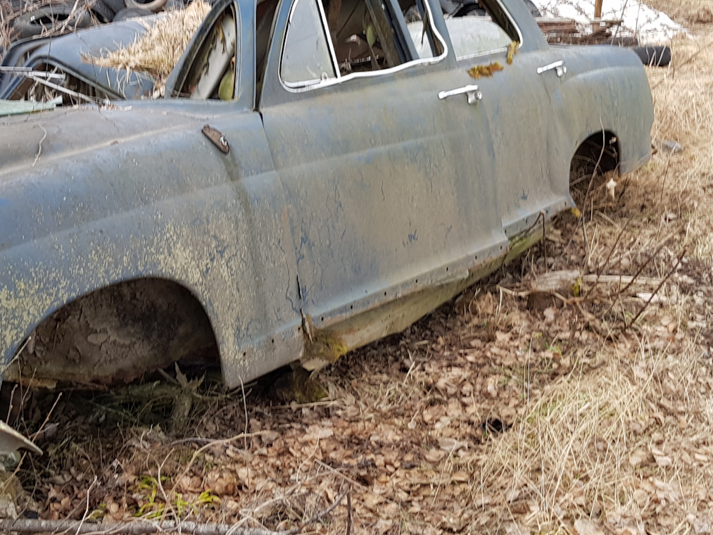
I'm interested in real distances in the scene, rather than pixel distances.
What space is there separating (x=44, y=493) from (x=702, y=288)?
144 inches

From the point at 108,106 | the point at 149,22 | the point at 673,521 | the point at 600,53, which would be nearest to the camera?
the point at 673,521

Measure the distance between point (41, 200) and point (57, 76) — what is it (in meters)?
3.79

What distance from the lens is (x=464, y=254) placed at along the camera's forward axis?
434 cm

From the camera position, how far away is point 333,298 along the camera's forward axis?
374cm

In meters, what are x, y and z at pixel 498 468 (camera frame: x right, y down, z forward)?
(0.52, 0.74, 3.58)

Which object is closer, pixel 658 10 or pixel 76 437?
pixel 76 437

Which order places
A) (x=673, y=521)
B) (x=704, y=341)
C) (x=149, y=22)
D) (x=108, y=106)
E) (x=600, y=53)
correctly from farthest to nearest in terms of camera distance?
(x=149, y=22) > (x=600, y=53) > (x=704, y=341) > (x=108, y=106) > (x=673, y=521)

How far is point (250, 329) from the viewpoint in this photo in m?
3.43

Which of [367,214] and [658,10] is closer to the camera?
[367,214]

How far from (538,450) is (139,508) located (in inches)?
59.5

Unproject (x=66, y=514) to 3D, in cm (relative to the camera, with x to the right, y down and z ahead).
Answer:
(-101, 86, 322)

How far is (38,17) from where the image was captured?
9.64 metres

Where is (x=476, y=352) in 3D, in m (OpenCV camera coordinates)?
(0.57, 0.40, 4.52)

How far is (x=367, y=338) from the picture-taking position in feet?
13.1

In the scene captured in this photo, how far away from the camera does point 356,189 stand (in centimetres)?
383

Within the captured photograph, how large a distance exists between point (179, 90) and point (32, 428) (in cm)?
169

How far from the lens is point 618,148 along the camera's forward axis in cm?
572

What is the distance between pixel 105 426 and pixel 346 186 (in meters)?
1.39

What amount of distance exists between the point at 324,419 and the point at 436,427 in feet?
1.52

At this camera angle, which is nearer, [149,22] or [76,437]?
[76,437]

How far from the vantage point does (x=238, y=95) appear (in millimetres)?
3699

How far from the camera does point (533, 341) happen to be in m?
4.60
